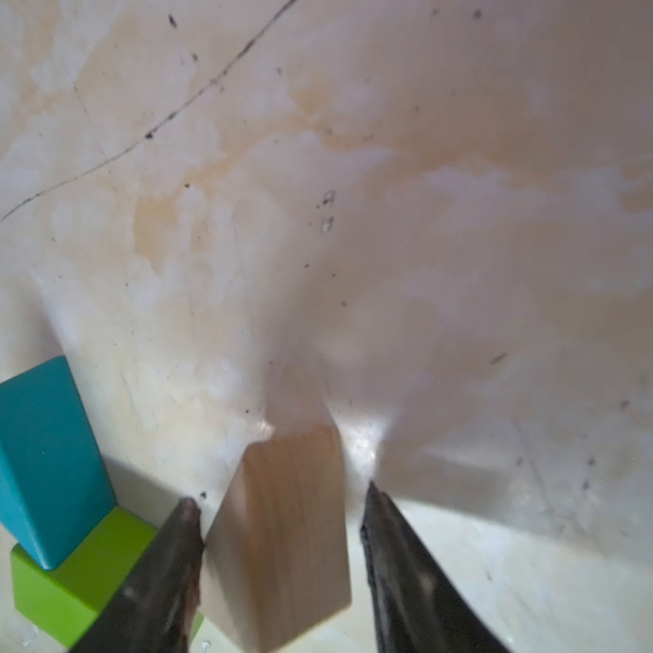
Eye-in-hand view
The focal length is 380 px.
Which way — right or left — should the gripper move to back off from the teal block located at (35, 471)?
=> right
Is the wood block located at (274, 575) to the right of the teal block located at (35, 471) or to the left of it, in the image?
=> right
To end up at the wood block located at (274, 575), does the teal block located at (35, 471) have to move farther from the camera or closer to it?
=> closer
